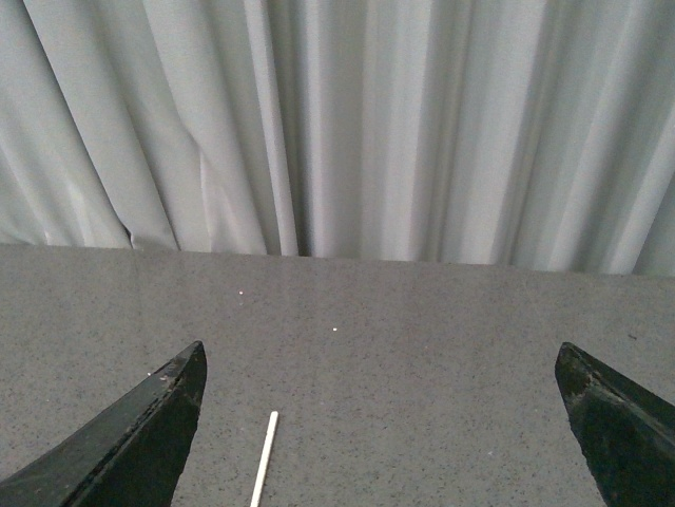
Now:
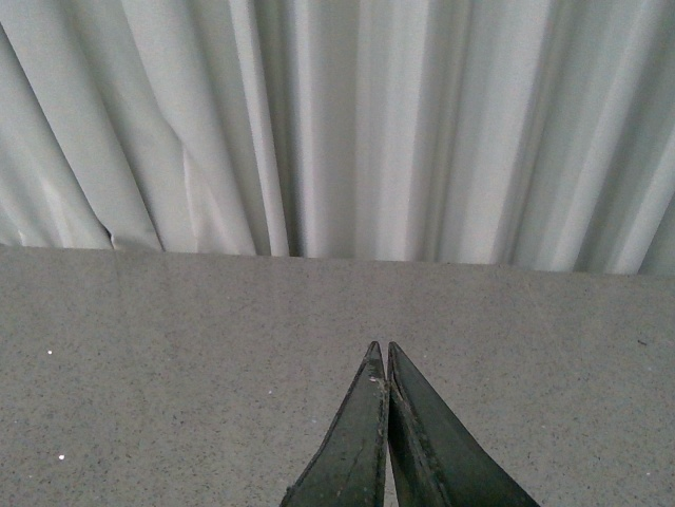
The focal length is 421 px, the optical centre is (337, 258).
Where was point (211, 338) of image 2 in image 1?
[225, 329]
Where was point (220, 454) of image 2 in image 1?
[235, 431]
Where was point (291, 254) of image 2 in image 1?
[300, 253]
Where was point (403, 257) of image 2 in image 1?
[406, 257]
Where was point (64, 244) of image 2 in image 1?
[87, 243]
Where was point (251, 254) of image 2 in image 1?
[262, 253]
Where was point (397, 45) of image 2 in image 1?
[400, 58]
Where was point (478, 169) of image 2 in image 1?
[477, 173]
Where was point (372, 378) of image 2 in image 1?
on the gripper
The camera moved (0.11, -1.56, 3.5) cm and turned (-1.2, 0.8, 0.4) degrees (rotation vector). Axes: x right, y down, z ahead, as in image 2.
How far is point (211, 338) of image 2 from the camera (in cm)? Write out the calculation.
Match in image 1: (225, 329)
Lens distortion: small
Corrected for the turn = (225, 329) rotated by (1.2, -0.8, -0.4) degrees = (220, 321)
Disparity in y = 321 - 338 = -17 px
Pixels from centre = 321 - 258 = 63 px
Depth = (focal length * move down - pixels from centre * move ahead) / disparity = (421 * (-1.56) - 63 * 3.5) / (-17) = (-656.76 - 220.5) / (-17) = -877.26 / (-17) = 51.6 cm
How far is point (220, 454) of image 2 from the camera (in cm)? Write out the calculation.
Match in image 1: (235, 431)
Lens distortion: small
Corrected for the turn = (235, 431) rotated by (1.2, -0.8, -0.4) degrees = (231, 422)
Disparity in y = 422 - 454 = -32 px
Pixels from centre = 422 - 258 = 164 px
Depth = (focal length * move down - pixels from centre * move ahead) / disparity = (421 * (-1.56) - 164 * 3.5) / (-32) = (-656.76 - 574) / (-32) = -1230.76 / (-32) = 38.5 cm
